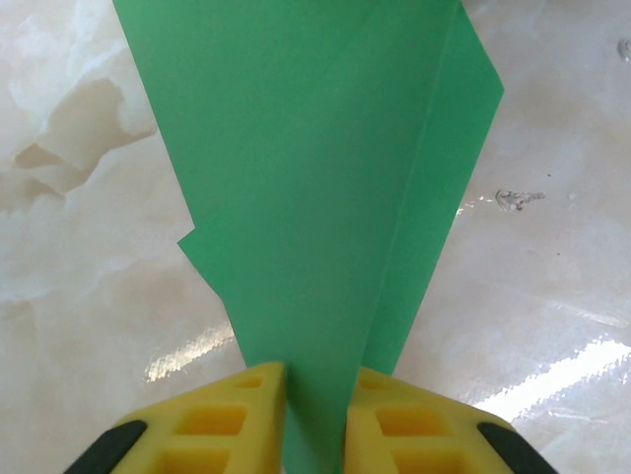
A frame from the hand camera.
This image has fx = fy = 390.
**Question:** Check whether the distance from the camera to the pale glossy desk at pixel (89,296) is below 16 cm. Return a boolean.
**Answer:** True

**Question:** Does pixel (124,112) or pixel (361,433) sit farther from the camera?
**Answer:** Pixel (124,112)

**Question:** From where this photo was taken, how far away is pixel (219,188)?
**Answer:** About 11.2 cm

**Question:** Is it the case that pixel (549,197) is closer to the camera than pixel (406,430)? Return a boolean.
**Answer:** False

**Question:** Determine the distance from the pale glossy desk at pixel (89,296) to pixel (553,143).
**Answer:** About 14.1 cm

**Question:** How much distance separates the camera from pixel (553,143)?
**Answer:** About 10.5 cm

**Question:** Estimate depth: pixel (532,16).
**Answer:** About 10.8 cm

